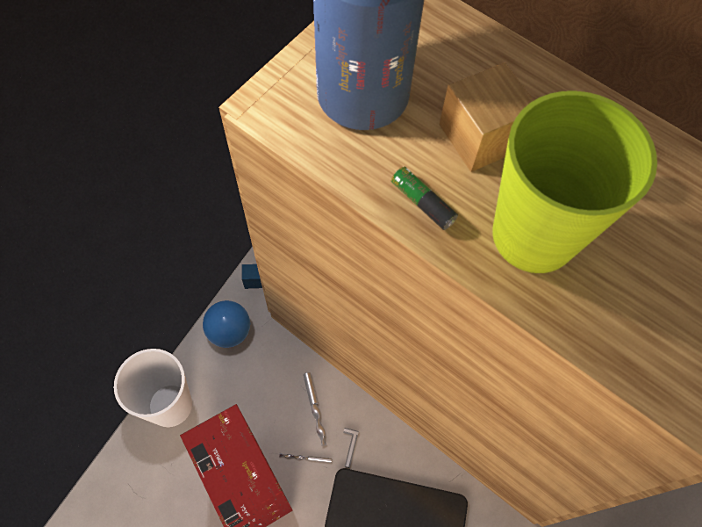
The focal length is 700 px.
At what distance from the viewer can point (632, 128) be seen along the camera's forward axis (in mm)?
387

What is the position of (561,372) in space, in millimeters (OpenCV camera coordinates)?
(135, 70, 448)

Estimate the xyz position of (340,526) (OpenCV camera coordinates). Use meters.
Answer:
(-0.012, 0.289, 0.765)

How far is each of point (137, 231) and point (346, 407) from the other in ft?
3.555

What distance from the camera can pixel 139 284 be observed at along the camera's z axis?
1.681 metres

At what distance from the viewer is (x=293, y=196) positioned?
526 millimetres

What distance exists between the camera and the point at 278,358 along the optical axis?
85.2cm

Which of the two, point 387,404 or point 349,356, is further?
point 387,404

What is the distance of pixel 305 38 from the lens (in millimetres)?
532

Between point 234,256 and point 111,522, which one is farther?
point 234,256

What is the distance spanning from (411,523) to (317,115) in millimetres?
484

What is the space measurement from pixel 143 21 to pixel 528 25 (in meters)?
1.315

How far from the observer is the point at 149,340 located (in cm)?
162.2

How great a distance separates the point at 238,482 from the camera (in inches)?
24.54

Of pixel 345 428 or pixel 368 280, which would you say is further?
pixel 345 428

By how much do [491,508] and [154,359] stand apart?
0.412 m

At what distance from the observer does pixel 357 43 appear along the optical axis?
41.4 centimetres
